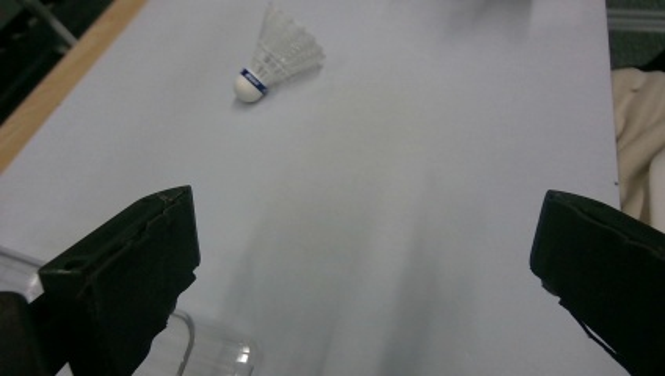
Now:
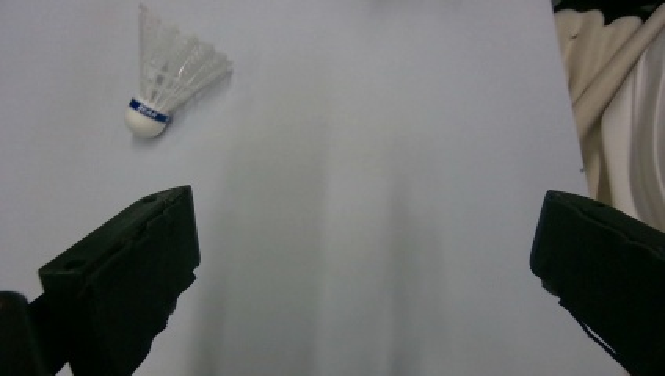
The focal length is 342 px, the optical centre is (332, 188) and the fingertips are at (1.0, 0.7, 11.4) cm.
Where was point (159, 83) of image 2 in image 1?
[265, 62]
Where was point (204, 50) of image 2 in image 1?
[307, 40]
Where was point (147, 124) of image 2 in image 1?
[249, 89]
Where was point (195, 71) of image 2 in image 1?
[296, 55]
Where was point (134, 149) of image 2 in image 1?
[232, 110]
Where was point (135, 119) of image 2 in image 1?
[242, 84]
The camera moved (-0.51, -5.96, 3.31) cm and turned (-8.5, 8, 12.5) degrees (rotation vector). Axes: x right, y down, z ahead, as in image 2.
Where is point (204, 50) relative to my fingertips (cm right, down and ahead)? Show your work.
Match in image 1: (307, 40)
Lens distortion: small
Without the rotation = (307, 40) rotated by (8.5, -8, -12.5) degrees = (213, -14)
Shift in y = -14 − 50 = -64 px
Pixels from centre = -14 − 188 = -202 px
Depth = (focal length × move down − pixels from centre × move ahead) / shift = (342 × (-5.96) − (-202) × 3.31) / (-64) = (-2038.32 − (-668.62)) / (-64) = -1369.7 / (-64) = 21.4 cm
Right of the camera = (x − centre x) × depth / focal length = (204 − 332) × 21.4 / 342 = -8.0 cm
Down from the camera = (y − centre y) × depth / focal length = (50 − 188) × 21.4 / 342 = -8.6 cm
Offset = (right, down, depth) − fingertips = (-8.0, -8.6, 21.4) − (1.0, 0.7, 11.4) = (-9.0, -9.3, 10.0) cm
Would the fingertips close on that exact spot? no
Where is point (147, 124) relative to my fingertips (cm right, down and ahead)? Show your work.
Match in image 1: (249, 89)
Lens distortion: small
Without the rotation = (249, 89) rotated by (8.5, -8, -12.5) degrees = (163, 53)
Shift in y = 53 − 124 = -71 px
Pixels from centre = 53 − 188 = -135 px
Depth = (focal length × move down − pixels from centre × move ahead) / shift = (342 × (-5.96) − (-135) × 3.31) / (-71) = (-2038.32 − (-446.85)) / (-71) = -1591.47 / (-71) = 22.4 cm
Right of the camera = (x − centre x) × depth / focal length = (147 − 332) × 22.4 / 342 = -12.1 cm
Down from the camera = (y − centre y) × depth / focal length = (124 − 188) × 22.4 / 342 = -4.2 cm
Offset = (right, down, depth) − fingertips = (-12.1, -4.2, 22.4) − (1.0, 0.7, 11.4) = (-13.1, -4.9, 11.0) cm
Would the fingertips close on that exact spot? no
